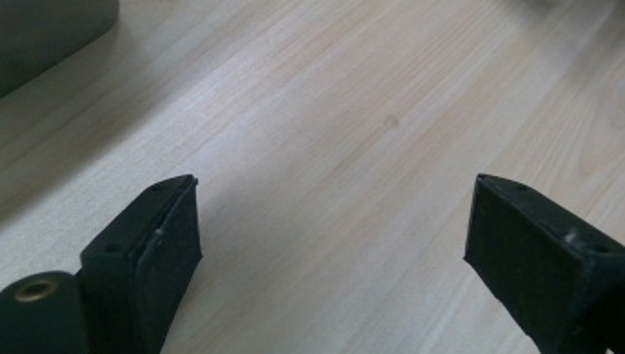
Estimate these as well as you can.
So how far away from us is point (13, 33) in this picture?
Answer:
9.4cm
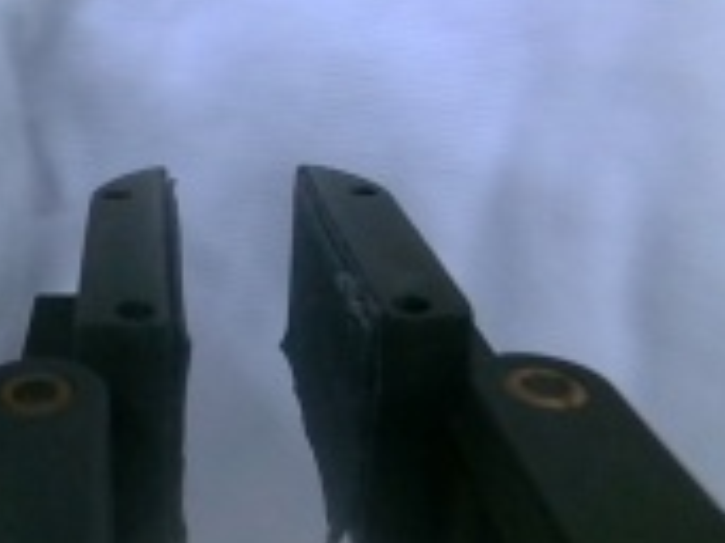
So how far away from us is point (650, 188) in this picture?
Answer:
13.9cm
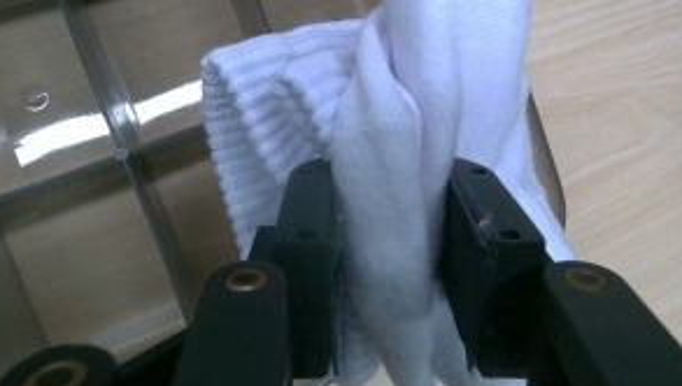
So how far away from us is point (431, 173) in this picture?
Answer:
9.4cm
